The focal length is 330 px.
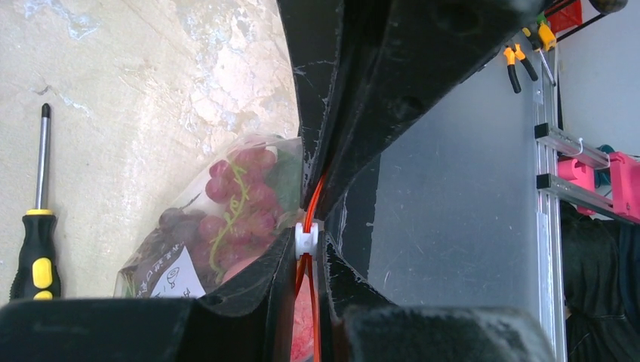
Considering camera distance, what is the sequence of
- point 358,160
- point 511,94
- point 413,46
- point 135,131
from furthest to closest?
point 511,94, point 135,131, point 358,160, point 413,46

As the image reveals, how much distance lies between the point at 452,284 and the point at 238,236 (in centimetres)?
39.7

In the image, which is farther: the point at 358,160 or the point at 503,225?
the point at 503,225

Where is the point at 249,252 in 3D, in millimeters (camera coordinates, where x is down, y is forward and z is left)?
(48, 224, 52)

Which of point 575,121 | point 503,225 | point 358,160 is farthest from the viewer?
point 575,121

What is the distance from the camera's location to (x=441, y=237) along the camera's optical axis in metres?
0.508

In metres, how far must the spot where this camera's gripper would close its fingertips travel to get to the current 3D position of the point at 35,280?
0.250

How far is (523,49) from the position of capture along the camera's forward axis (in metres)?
0.715

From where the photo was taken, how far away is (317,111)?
4.01 inches

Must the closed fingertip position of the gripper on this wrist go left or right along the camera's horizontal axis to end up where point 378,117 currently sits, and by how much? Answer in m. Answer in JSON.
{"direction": "right", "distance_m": 0.022}

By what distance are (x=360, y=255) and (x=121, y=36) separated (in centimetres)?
37.1

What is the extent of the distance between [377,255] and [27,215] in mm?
370

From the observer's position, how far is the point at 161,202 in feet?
1.089

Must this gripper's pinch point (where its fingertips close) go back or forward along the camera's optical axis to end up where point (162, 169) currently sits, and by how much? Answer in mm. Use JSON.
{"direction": "forward", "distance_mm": 189}

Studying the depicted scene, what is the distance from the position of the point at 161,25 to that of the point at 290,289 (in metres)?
0.367

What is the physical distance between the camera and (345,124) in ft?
0.330

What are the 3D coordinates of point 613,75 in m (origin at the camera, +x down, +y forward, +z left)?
(-0.653, 1.974, -1.769)

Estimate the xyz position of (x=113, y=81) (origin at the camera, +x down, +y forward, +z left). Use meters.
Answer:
(-0.102, 0.328, 0.214)

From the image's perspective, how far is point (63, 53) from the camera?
31.1 centimetres

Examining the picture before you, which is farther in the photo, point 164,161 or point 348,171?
point 164,161

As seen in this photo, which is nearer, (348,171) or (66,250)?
(348,171)

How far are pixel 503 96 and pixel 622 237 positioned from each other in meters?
0.541

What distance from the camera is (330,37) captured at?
80 millimetres

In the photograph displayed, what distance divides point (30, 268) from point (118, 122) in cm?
14.8

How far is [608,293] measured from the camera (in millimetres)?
810

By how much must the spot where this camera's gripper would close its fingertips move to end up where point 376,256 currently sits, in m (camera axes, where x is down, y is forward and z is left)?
(0.076, 0.293, -0.079)

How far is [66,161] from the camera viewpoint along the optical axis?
0.979 feet
